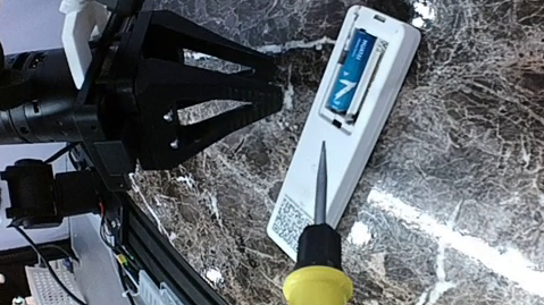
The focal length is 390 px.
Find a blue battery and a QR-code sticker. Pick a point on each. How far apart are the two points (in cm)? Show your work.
Blue battery: at (362, 42), depth ≈ 18.7 cm
QR-code sticker: at (292, 220), depth ≈ 22.3 cm
Gap across the image ≈ 10.3 cm
Depth gap = 22.3 - 18.7 = 3.6 cm
Total distance = √(gap across the image² + depth gap²) = √(10.3² + 3.6²) = 10.9 cm
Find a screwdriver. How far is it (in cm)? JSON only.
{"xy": [317, 290], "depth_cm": 9.1}
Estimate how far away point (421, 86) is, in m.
0.188
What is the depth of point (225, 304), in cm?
31.5
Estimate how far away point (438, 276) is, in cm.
18.7
